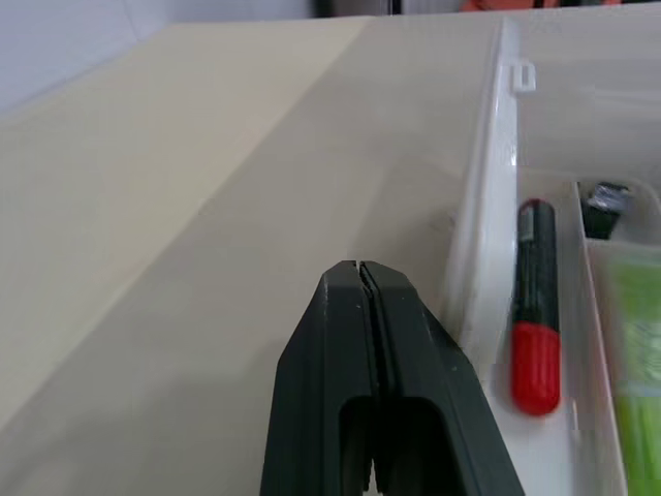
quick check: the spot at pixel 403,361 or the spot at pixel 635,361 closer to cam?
the spot at pixel 403,361
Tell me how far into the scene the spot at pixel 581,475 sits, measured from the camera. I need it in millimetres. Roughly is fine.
approximately 132 mm
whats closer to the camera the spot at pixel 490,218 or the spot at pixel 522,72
the spot at pixel 490,218
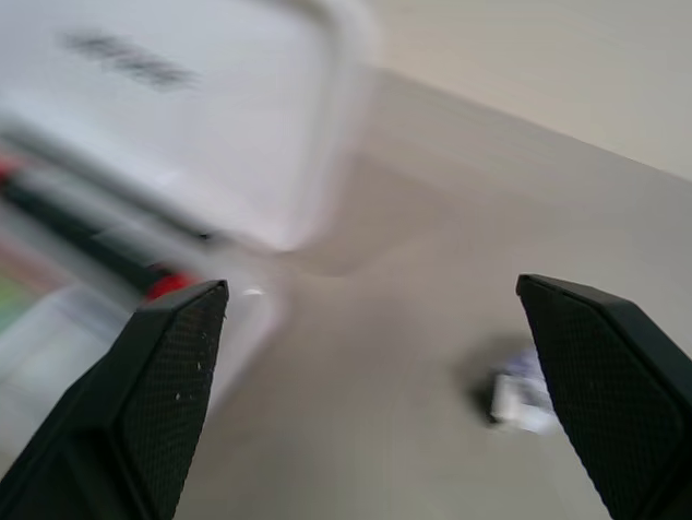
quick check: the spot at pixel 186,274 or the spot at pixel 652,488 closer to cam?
the spot at pixel 652,488
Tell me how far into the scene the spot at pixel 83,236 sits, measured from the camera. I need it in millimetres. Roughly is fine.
approximately 182 mm
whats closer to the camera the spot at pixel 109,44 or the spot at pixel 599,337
the spot at pixel 599,337
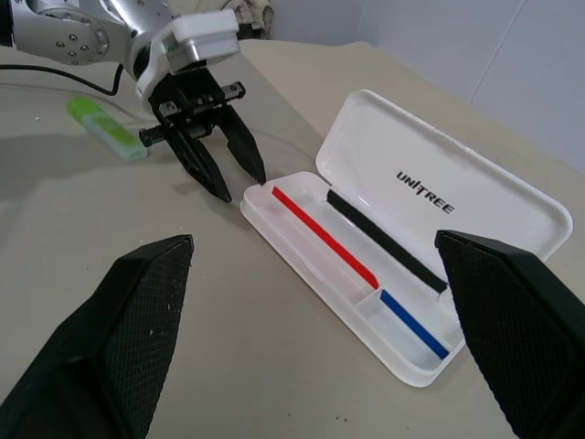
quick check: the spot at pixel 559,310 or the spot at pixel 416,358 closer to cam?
the spot at pixel 559,310
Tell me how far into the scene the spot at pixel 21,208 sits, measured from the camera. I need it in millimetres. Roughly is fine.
approximately 284 mm
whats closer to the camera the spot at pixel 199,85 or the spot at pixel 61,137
the spot at pixel 199,85
